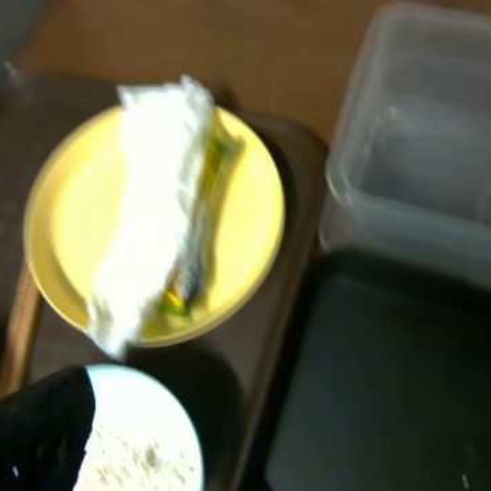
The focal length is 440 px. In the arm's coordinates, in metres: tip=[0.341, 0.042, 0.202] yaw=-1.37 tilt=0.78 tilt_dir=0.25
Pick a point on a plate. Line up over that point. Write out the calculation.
Plate: at (74, 202)
Where the gripper would land: (323, 404)
Error right in the picture ≈ -0.190 m
Error up in the picture ≈ 0.145 m
Picture right, in the arm's axes = (cos(yaw), sin(yaw)) = (cos(-1.37), sin(-1.37)) = (0.199, -0.980)
Picture up, in the arm's axes = (-sin(yaw), cos(yaw)) = (0.980, 0.199)
Move = error right × picture right + error up × picture up = -0.190 × (0.199, -0.980) + 0.145 × (0.980, 0.199) = (0.104, 0.215) m
Goal = tip + move = (0.341, 0.042) + (0.104, 0.215) = (0.445, 0.257) m
Length of the move = √(0.104² + 0.215²) = 0.239 m
Lined up before the move (within 0.02 m)? 0.239 ≥ 0.02, so no
